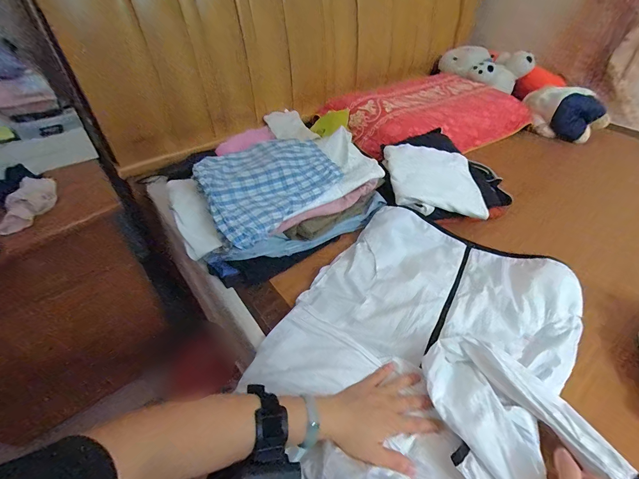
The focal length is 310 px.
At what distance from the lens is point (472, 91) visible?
1024mm

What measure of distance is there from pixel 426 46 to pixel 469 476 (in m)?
1.373

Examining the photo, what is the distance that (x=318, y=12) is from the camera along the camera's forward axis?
0.905 metres

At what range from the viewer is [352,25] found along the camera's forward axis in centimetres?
98.4

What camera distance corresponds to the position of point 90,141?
678 millimetres

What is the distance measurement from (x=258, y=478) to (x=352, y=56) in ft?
3.728

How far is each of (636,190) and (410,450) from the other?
907 millimetres

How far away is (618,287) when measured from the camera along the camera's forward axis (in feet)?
1.861

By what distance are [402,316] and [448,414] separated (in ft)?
0.497

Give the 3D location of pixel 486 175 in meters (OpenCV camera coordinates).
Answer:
(0.411, -0.158, 0.761)

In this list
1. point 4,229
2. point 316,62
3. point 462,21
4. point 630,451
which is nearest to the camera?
point 630,451

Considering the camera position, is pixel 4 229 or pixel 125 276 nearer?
pixel 4 229

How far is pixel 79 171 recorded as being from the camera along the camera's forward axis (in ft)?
2.170

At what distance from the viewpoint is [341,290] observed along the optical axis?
54.9cm

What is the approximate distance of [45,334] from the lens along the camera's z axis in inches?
24.47

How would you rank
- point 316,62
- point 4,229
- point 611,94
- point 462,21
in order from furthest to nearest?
1. point 462,21
2. point 611,94
3. point 316,62
4. point 4,229

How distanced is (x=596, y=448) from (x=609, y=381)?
147 millimetres

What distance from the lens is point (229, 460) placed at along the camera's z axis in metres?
0.322

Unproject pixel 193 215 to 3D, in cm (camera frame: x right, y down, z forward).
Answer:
(-20.6, -4.0, 50.7)

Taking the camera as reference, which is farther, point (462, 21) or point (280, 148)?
point (462, 21)

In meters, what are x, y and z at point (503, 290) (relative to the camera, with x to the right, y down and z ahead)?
(0.314, 0.087, 0.527)

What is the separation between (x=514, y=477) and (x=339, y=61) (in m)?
1.084

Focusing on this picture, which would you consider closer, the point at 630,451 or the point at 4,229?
the point at 630,451
